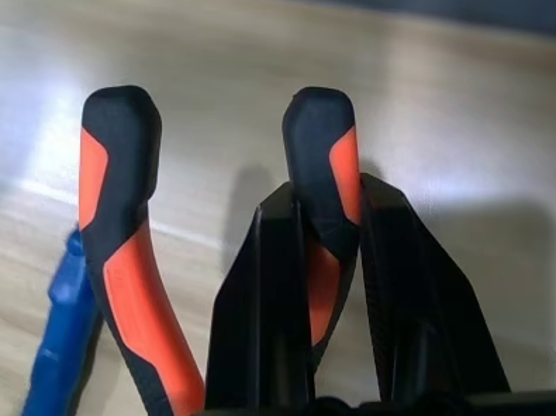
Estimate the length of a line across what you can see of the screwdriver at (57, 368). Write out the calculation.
Actual span: about 1.7 cm
Opposite edges: (34, 363), (80, 374)
Span in the image = sqrt((80 - 34)^2 + (374 - 363)^2) = 47 px
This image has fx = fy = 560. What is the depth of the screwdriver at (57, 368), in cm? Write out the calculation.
Distance from the camera = focal length * actual span / span in the image = 560 * 1.7 / 47 = 20.3 cm
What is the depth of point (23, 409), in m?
0.218
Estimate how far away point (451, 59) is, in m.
0.202
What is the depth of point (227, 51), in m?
0.222
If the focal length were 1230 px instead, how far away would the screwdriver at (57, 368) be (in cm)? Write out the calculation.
Distance from the camera = focal length * actual span / span in the image = 1230 * 1.7 / 47 = 44.5 cm
